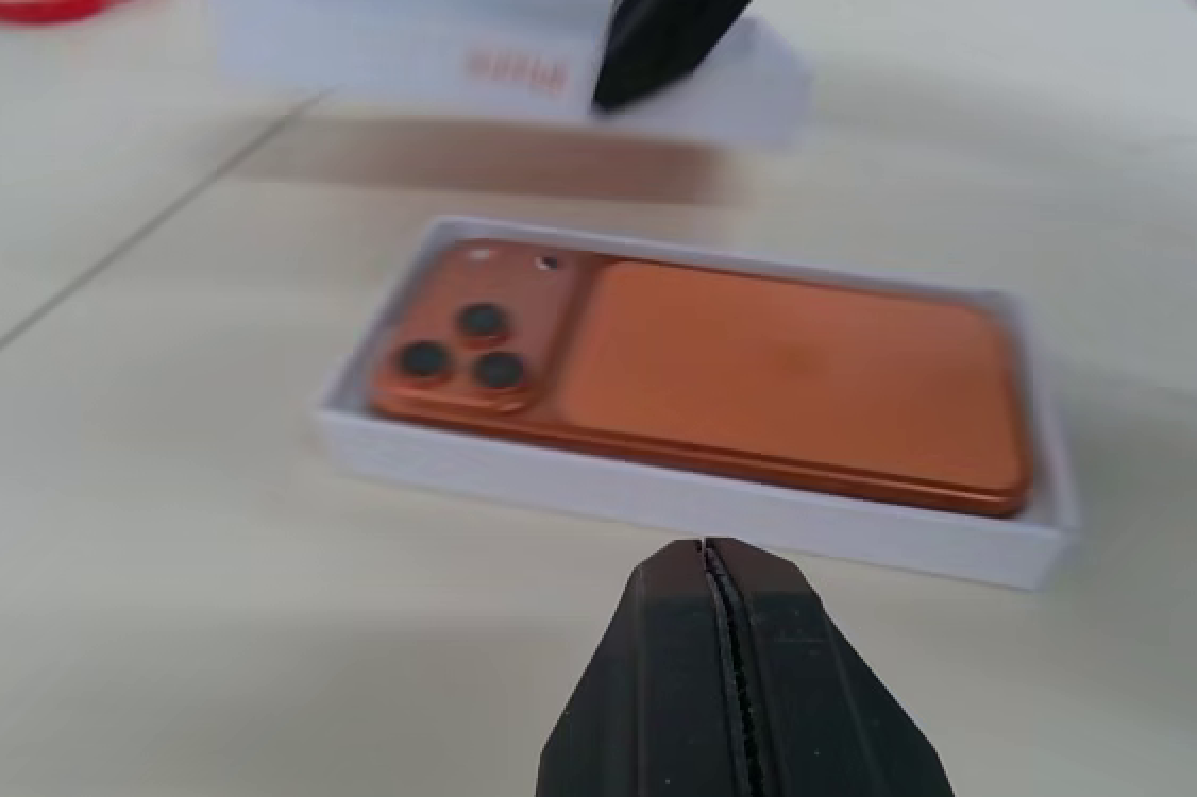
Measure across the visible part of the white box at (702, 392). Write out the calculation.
True span ≈ 18.0 cm
Edge pixels: (362, 338), (1065, 450)
Apparent span = sqrt((1065 - 362)^2 + (450 - 338)^2) = 712 px
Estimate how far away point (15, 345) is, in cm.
23.9
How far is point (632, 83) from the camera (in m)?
0.236
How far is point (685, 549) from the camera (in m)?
0.090
